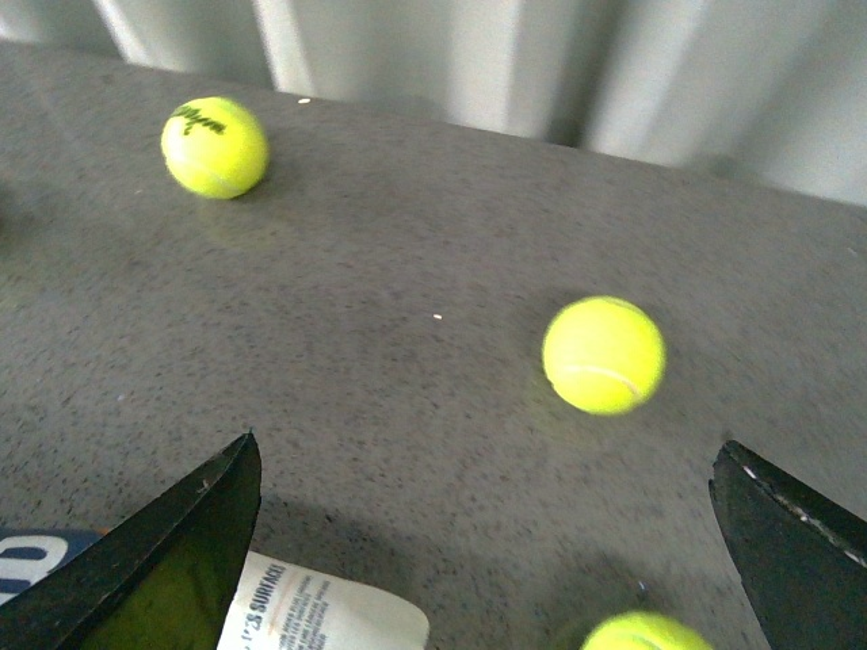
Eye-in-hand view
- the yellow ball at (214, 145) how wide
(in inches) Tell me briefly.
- The breadth of the yellow ball at (214, 145) is about 2.8 inches.
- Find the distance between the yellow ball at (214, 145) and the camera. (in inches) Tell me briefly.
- The range from the camera to the yellow ball at (214, 145) is 14.2 inches.
